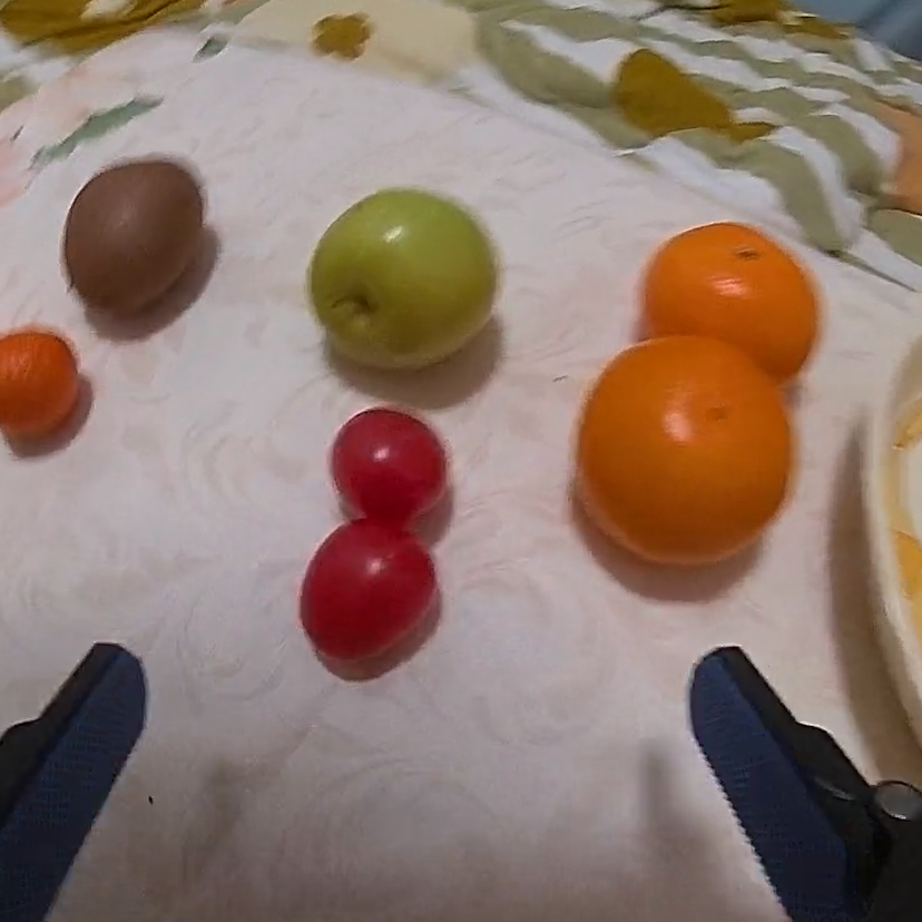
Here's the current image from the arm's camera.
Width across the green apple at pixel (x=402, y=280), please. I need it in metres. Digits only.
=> 0.05
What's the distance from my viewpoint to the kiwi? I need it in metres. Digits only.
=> 0.20
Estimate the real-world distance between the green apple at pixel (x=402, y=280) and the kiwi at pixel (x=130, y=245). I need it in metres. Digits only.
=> 0.10
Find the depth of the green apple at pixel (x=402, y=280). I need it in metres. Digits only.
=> 0.17
